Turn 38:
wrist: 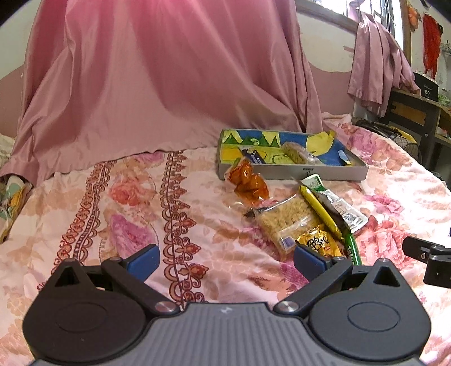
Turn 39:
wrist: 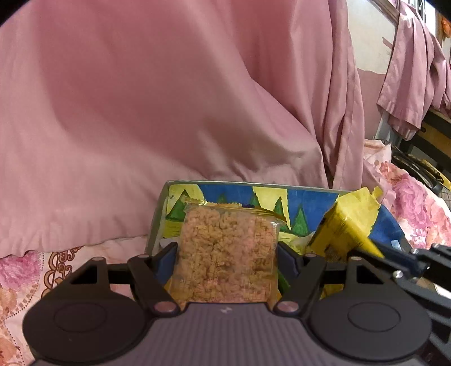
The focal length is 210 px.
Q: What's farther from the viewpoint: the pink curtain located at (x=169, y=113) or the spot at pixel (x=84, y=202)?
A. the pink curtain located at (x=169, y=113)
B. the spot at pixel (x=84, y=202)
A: B.
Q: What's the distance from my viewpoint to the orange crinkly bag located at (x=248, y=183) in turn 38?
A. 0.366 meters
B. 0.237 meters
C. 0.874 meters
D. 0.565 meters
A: A.
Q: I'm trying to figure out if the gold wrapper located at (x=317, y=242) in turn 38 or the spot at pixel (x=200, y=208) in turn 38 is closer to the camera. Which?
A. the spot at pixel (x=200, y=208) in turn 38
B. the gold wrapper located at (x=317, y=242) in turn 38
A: B.
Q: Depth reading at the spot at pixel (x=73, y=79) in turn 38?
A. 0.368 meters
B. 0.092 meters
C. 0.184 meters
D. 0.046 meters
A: A.
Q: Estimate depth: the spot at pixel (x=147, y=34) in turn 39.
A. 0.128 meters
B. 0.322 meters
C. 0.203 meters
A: A.
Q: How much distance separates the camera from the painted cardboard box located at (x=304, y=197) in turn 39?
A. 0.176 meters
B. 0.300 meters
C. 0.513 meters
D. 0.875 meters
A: B.
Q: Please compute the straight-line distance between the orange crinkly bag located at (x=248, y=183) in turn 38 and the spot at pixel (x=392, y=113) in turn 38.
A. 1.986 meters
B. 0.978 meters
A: B.
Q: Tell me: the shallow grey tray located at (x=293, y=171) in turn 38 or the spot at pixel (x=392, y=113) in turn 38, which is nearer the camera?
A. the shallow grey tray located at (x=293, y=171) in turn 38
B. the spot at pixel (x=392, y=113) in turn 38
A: A.
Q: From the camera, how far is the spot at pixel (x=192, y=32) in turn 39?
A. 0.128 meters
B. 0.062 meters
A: A.
